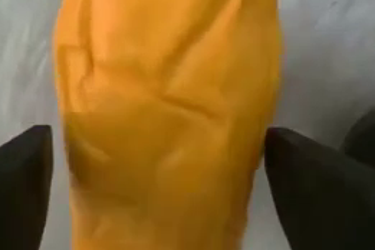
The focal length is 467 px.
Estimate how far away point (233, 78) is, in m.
0.088
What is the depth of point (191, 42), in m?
0.087
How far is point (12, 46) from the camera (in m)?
0.154
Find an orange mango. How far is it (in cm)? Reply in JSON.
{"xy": [174, 75], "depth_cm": 8.8}
